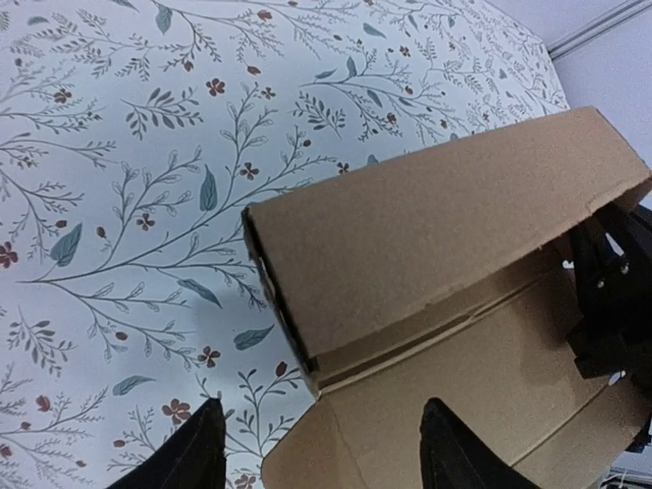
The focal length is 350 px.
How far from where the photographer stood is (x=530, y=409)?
0.518 ft

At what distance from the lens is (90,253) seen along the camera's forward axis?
20.0cm

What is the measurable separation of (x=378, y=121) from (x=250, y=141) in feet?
0.436

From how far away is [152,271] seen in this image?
0.217 metres

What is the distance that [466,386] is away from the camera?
0.163 metres

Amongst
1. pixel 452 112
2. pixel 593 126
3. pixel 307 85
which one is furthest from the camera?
pixel 452 112

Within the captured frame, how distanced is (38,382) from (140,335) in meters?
0.086

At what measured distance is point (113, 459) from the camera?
17.8 centimetres

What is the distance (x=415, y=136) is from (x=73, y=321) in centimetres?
34.6

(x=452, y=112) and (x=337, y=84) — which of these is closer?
(x=337, y=84)

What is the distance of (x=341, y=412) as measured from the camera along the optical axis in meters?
0.155

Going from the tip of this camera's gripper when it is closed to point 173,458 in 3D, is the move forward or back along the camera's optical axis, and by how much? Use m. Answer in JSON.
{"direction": "back", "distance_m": 0.030}

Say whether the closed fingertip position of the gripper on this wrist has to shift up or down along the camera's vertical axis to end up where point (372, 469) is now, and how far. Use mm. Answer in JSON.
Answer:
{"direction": "down", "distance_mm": 61}

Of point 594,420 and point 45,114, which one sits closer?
point 594,420

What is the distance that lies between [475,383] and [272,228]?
0.141m

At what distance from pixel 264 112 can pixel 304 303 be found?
227 millimetres

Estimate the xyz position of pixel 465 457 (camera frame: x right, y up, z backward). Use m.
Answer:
(0.030, -0.047, -0.060)

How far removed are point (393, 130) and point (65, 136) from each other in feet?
0.964

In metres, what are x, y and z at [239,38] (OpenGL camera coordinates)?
(-0.076, 0.184, -0.276)

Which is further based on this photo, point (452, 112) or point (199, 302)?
point (452, 112)

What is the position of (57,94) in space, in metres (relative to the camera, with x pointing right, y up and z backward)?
(-0.207, 0.113, -0.200)

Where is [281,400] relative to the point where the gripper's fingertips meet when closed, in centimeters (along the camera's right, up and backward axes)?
(-3.1, -6.8, -14.6)

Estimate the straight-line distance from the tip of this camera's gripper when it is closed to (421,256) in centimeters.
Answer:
5.5

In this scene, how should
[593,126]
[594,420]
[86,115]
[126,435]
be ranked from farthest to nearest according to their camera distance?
[86,115], [126,435], [594,420], [593,126]

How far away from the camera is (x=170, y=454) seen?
0.063 metres

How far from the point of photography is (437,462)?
64 millimetres

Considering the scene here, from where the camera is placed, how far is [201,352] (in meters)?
0.222
